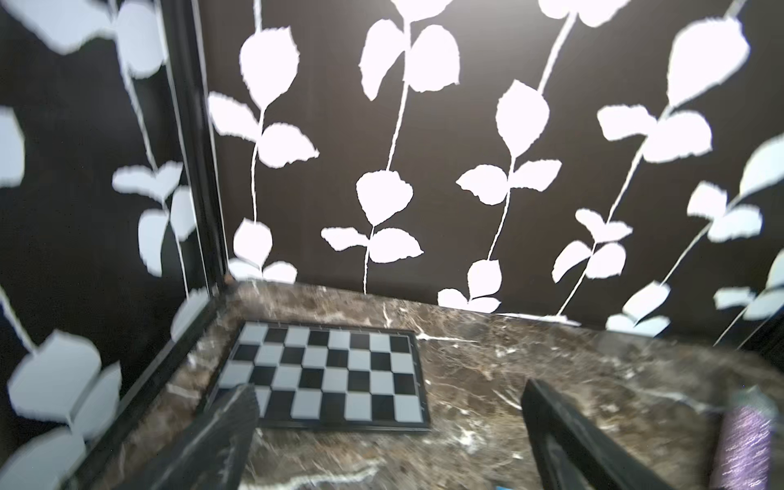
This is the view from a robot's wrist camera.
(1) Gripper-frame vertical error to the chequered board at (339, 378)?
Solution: 23.8 cm down
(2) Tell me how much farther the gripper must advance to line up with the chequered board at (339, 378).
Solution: 18.8 cm
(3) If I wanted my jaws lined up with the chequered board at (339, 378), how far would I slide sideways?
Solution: 6.2 cm to the left
